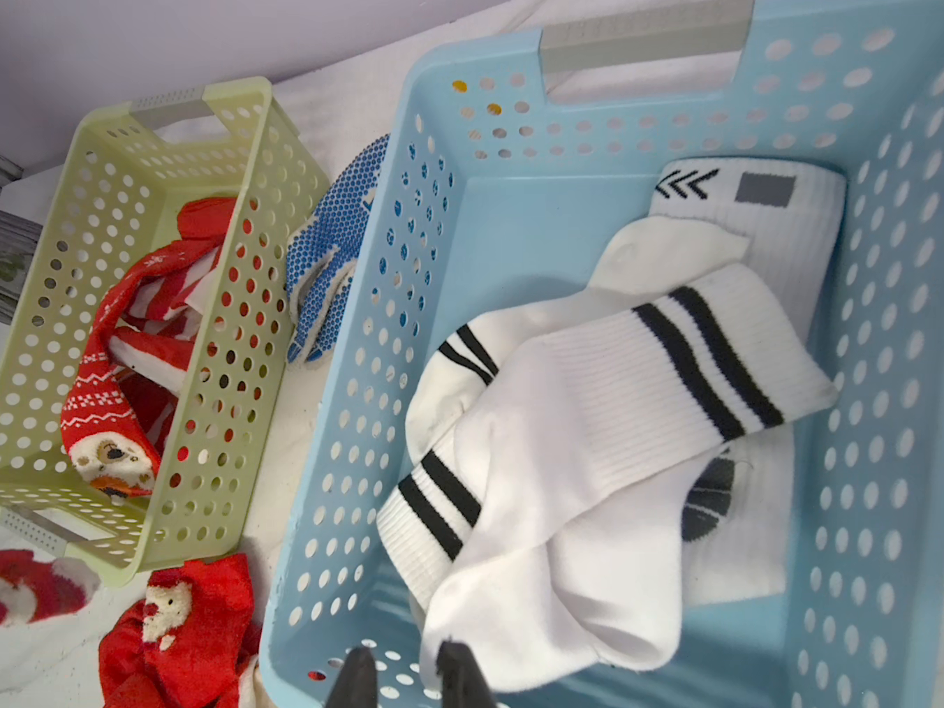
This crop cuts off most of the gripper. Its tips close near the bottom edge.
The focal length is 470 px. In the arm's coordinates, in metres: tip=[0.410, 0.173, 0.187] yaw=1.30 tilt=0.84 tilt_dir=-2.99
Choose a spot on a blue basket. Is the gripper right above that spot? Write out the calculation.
Blue basket: pixel (322, 429)
Going straight down, the gripper lands at: (511, 614)
Error right in the picture ≈ -0.078 m
Error up in the picture ≈ 0.072 m
Picture right, in the arm's axes = (cos(yaw), sin(yaw)) = (cos(1.30), sin(1.30)) = (0.267, 0.964)
Picture up, in the arm's axes = (-sin(yaw), cos(yaw)) = (-0.964, 0.267)
Move = error right × picture right + error up × picture up = -0.078 × (0.267, 0.964) + 0.072 × (-0.964, 0.267) = (-0.090, -0.056) m
Target = tip + move = (0.410, 0.173) + (-0.090, -0.056) = (0.320, 0.117) m
Distance to move = √((-0.090)² + (-0.056)²) = 0.106 m
Lined up (within 0.02 m)? 0.106 ≥ 0.02, so no
